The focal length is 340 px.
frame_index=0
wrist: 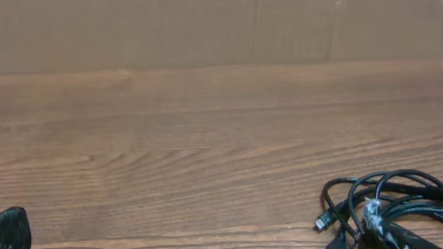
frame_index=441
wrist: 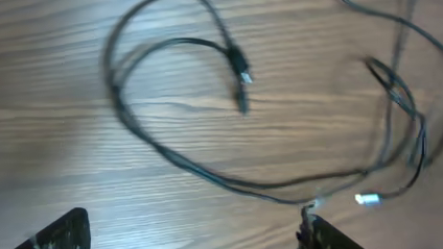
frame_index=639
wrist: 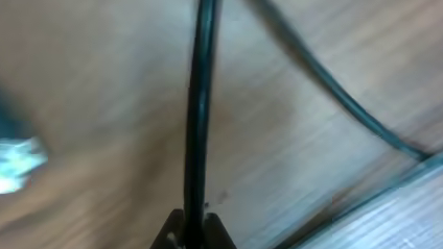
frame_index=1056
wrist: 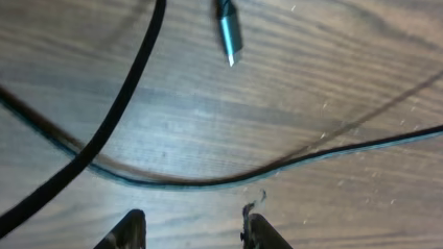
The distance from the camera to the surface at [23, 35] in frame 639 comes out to 139 millimeters.
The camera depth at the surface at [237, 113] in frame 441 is 373 millimeters.
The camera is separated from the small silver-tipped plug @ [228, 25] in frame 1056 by 158 millimeters.
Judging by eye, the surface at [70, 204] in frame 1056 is 212 millimeters from the camera.
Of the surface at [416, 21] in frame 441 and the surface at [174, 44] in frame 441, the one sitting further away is the surface at [416, 21] in frame 441.
